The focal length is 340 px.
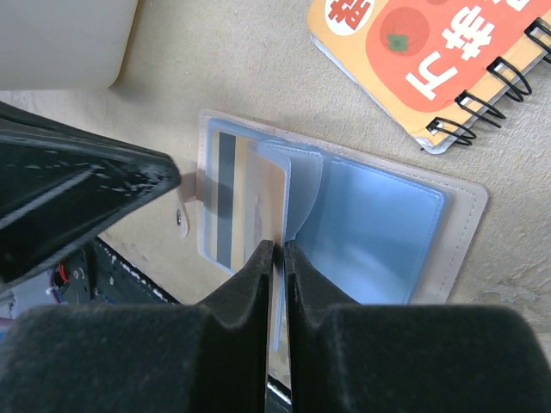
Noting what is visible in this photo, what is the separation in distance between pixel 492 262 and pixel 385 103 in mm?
75

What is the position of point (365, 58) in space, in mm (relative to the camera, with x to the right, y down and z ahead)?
(33, -59, 130)

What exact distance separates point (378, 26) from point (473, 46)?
3.5cm

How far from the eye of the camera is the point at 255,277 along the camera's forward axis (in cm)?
9.9

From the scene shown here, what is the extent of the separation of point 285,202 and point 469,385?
0.380ft

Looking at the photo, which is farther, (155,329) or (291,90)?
(291,90)

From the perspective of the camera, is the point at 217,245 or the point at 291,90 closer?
the point at 291,90

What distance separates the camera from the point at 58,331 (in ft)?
0.108

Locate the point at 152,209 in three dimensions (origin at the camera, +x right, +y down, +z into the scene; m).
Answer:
(-0.105, -0.001, 0.275)

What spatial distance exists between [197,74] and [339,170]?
11.0 centimetres

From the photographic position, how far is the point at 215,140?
8.03 inches

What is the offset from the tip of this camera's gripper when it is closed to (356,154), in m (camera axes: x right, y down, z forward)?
(0.036, -0.042, 0.004)

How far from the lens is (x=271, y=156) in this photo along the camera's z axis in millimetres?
148

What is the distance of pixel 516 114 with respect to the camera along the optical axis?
0.376ft

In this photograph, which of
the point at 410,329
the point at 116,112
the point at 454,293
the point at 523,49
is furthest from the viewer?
the point at 116,112

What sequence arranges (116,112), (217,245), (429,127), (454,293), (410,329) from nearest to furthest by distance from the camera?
(410,329)
(429,127)
(454,293)
(217,245)
(116,112)

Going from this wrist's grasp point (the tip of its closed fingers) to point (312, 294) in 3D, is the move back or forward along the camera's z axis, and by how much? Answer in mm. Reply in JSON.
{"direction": "back", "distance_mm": 64}

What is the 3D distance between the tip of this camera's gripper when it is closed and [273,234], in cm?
0.8

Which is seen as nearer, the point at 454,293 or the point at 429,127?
the point at 429,127

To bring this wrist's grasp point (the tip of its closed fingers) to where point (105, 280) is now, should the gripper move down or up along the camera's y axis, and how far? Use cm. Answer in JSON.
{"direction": "down", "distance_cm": 6.0}

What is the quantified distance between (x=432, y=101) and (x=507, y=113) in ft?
0.084

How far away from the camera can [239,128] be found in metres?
0.191

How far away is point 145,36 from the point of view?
0.223 meters

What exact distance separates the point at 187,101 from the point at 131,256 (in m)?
0.178

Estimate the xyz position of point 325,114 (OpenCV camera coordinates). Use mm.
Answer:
(21, -45, 159)

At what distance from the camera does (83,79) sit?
0.751 feet

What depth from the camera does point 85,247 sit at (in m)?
0.359
